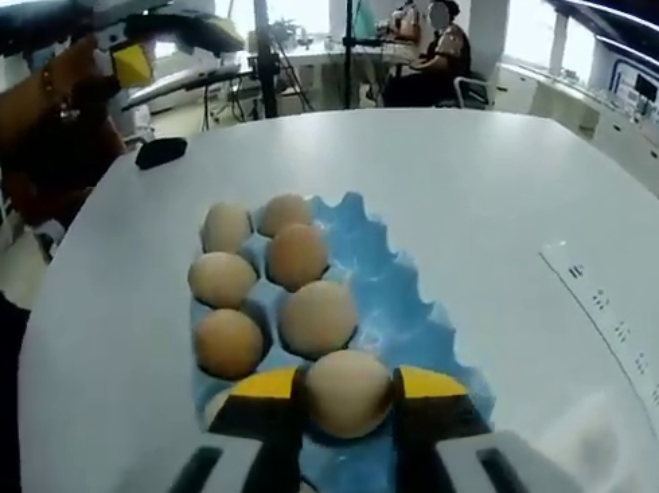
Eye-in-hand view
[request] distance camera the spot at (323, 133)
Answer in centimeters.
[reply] 43.1
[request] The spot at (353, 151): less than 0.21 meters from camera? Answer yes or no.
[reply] no
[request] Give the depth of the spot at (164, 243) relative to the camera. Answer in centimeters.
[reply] 25.1
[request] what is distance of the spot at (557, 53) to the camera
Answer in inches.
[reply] 120.9
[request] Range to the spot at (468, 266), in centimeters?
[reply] 21.8
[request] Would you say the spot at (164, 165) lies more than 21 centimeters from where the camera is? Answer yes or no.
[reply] yes
